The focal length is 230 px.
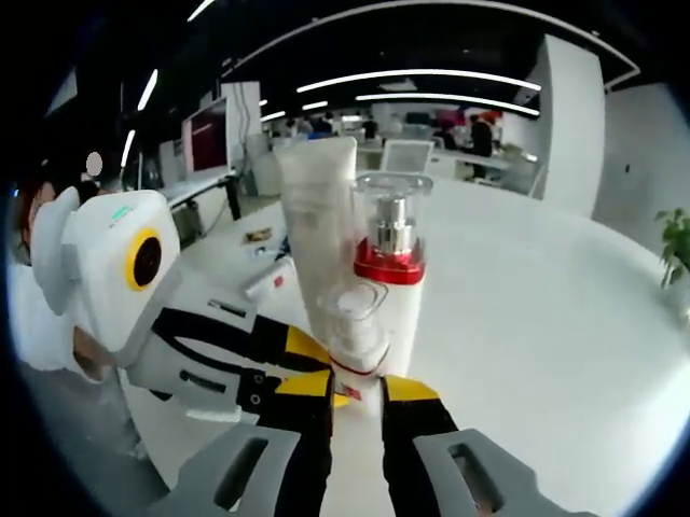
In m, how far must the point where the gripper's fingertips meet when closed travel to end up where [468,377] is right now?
0.113

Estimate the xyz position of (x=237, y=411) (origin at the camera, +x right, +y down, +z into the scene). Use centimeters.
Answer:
(-6.3, 7.3, 8.8)

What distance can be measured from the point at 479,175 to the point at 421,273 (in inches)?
95.10

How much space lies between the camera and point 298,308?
27.1cm

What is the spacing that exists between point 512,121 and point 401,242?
4.232 m

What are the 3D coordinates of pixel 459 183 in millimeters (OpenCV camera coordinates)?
(412, -355, 836)

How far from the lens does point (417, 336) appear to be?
0.228 meters

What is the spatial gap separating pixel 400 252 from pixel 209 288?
13.05 inches

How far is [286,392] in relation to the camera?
0.264ft

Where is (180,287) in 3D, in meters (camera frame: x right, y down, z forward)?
(-0.320, 0.032, 0.314)

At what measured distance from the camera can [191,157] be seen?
580 mm

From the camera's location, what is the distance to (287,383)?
0.289ft

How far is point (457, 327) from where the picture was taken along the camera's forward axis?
232 mm

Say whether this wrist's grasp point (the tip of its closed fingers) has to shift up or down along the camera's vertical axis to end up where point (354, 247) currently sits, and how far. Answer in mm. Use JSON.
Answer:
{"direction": "up", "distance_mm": 68}

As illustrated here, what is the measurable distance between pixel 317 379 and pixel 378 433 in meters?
0.099

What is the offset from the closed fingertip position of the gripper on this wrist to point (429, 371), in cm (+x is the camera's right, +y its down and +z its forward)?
(5.3, 4.0, 6.4)

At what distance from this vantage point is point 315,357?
13.7 cm

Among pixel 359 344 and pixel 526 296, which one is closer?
pixel 359 344

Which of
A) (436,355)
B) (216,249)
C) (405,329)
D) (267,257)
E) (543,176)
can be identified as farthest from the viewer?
(543,176)

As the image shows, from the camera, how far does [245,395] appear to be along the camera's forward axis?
9.6 centimetres

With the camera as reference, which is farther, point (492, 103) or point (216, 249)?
point (492, 103)

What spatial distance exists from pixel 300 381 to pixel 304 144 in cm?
12.2

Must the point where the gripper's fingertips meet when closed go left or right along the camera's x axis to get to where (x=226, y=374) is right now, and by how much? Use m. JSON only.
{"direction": "left", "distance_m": 0.083}

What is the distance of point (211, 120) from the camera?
0.467 meters

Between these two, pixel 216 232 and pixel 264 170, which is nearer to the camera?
pixel 216 232

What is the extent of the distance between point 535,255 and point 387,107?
397.3 cm

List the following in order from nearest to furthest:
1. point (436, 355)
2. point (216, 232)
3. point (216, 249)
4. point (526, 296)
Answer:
point (436, 355) → point (526, 296) → point (216, 249) → point (216, 232)
